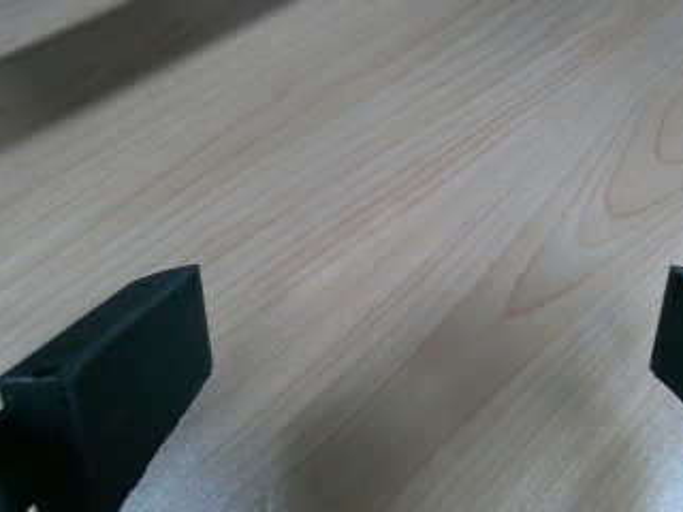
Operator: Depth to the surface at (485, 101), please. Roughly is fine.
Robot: about 24 centimeters
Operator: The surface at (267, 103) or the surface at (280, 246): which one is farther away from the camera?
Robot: the surface at (267, 103)
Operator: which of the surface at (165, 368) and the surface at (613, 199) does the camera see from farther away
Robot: the surface at (613, 199)
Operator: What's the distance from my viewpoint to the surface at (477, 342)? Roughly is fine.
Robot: about 18 centimeters
